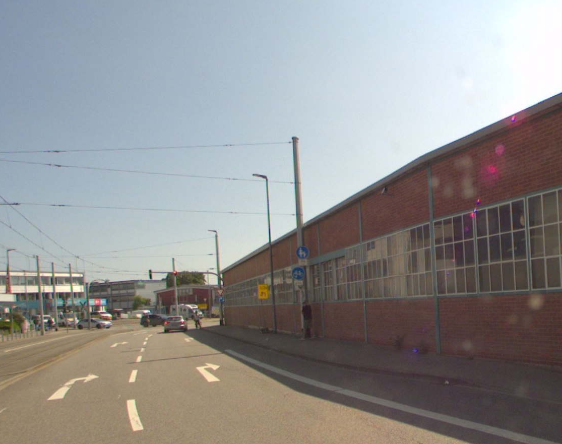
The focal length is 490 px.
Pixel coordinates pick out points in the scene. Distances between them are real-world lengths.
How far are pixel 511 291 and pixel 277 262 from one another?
836 inches

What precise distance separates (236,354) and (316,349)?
373 centimetres

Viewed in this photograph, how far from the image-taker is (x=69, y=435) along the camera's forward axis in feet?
25.0

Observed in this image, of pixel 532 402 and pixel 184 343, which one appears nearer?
pixel 532 402

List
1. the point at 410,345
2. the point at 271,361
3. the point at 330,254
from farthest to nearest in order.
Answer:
1. the point at 330,254
2. the point at 271,361
3. the point at 410,345

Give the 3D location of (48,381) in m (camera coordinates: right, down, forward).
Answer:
(-5.97, 4.33, 15.14)

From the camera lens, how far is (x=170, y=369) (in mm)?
15731

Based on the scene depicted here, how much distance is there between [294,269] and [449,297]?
39.3 ft

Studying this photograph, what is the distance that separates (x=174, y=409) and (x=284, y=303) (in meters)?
20.1

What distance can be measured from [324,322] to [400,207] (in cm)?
883

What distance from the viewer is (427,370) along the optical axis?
994 centimetres

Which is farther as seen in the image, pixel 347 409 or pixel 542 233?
pixel 542 233

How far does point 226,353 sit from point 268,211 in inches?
472

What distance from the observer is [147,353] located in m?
23.3

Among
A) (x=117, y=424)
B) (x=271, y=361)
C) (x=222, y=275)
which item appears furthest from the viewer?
(x=222, y=275)

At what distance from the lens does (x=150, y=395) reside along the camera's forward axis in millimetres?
10785

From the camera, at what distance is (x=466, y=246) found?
40.0ft

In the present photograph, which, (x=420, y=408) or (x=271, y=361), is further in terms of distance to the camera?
(x=271, y=361)

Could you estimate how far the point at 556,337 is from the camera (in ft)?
27.8

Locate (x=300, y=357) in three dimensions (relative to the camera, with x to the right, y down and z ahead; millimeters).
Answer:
(613, 4310, 16108)

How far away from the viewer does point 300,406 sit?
792cm

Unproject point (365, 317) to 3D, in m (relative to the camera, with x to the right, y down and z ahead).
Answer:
(2.91, 3.26, 16.93)

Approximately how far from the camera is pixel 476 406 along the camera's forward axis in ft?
21.5
